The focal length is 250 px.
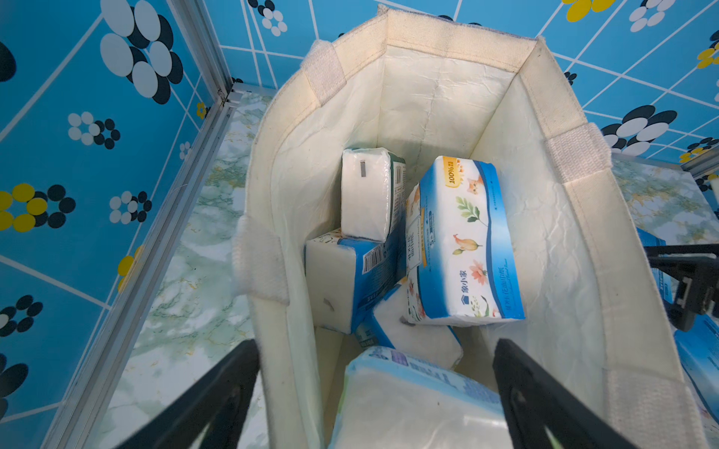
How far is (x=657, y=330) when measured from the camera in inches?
5.57

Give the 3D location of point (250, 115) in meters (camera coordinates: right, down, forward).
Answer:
(-0.239, -0.177, 0.496)

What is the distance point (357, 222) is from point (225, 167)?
0.999ft

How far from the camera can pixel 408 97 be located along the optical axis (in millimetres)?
285

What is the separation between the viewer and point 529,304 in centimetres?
21.7

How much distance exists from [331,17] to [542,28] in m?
0.375

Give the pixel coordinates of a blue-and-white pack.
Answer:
(419, 404)

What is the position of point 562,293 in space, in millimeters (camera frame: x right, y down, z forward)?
(148, 60, 195)

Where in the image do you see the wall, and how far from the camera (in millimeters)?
[166,187], 441 millimeters

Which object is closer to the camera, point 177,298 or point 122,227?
point 177,298

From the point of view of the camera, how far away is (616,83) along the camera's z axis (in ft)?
1.688

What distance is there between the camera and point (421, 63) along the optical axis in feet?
0.822

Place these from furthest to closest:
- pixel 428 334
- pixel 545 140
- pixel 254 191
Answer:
1. pixel 428 334
2. pixel 545 140
3. pixel 254 191

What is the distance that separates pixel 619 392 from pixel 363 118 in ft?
0.934

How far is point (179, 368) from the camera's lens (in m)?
0.312

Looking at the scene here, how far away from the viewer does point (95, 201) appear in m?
0.328

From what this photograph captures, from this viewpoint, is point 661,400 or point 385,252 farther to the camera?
point 385,252

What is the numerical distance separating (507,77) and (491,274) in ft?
0.594

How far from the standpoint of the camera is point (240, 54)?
1.690 feet
